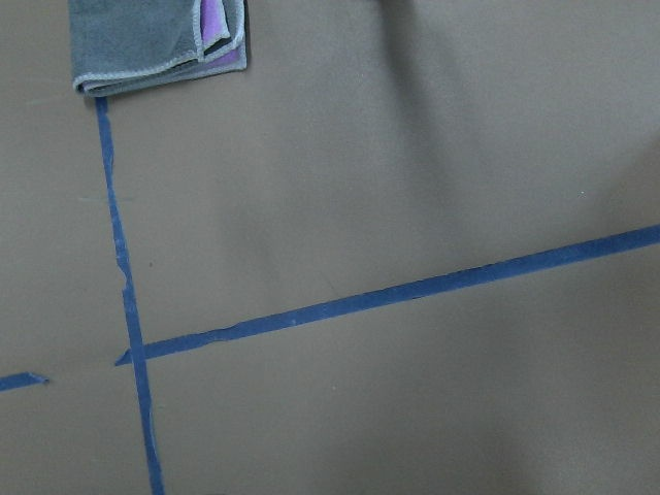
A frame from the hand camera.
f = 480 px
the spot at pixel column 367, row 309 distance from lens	29.3 cm.
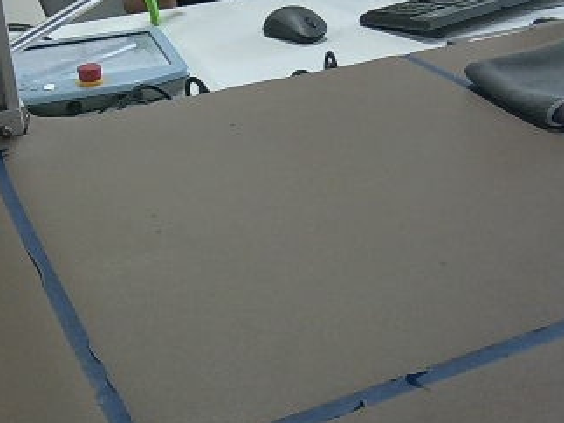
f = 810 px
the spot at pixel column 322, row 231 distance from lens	49.8 cm.
